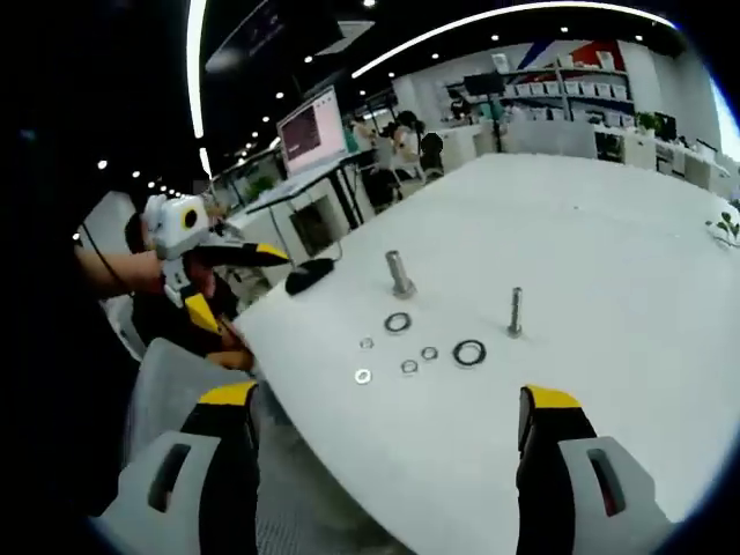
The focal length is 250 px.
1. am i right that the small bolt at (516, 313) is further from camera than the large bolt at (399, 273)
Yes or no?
No.
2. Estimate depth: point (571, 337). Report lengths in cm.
About 19.1 cm.
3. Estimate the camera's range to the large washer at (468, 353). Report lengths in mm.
It's 230 mm away.
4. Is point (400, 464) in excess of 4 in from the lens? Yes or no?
Yes.
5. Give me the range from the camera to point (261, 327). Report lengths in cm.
The camera is 37.7 cm from point (261, 327).
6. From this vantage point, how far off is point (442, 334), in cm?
Estimated at 26.2 cm.
